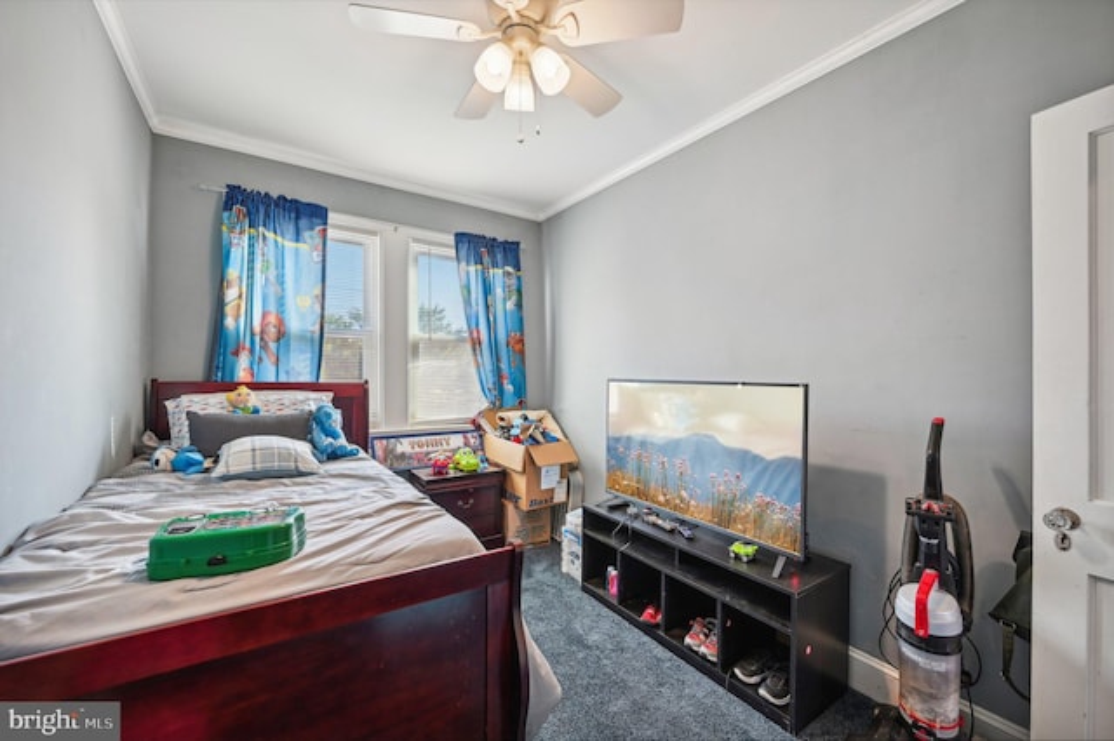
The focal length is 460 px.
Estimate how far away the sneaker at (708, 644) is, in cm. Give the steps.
Opposite edges: (715, 629), (715, 662)
Actual span across the line of sight ≈ 14.2 cm
Span in the image = 662 - 629 = 33 px
Depth = focal length · actual span / span in the image = 460 · 14.2 / 33 = 197.9 cm
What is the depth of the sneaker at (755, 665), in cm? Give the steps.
Opposite edges: (736, 679), (772, 656)
Actual span across the line of sight ≈ 17.1 cm
Span in the image = √((772 - 736)² + (679 - 656)²) = 43 px
Depth = focal length · actual span / span in the image = 460 · 17.1 / 43 = 182.9 cm
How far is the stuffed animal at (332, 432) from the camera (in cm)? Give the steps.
Opposite edges: (319, 403), (351, 457)
Actual span across the line of sight ≈ 33.3 cm
Span in the image = √((351 - 319)² + (457 - 403)²) = 63 px
Depth = focal length · actual span / span in the image = 460 · 33.3 / 63 = 243.1 cm
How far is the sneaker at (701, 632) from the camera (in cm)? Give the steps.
Opposite edges: (705, 618), (692, 650)
Actual span across the line of sight ≈ 15.8 cm
Span in the image = √((705 - 692)² + (650 - 618)²) = 35 px
Depth = focal length · actual span / span in the image = 460 · 15.8 / 35 = 207.7 cm
